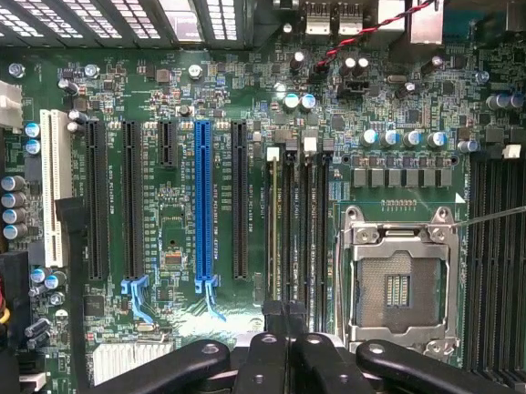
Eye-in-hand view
the thin ram at x=275, y=228 range from camera: 8.4in.
the surface at x=253, y=54 depth (from camera): 8.3in.
the surface at x=156, y=257/the surface at x=301, y=355 closer to camera: The surface at x=301, y=355.
lens-to-surface at x=411, y=56 distance: 8.0in.
the surface at x=210, y=299 z-depth: 7.9in.
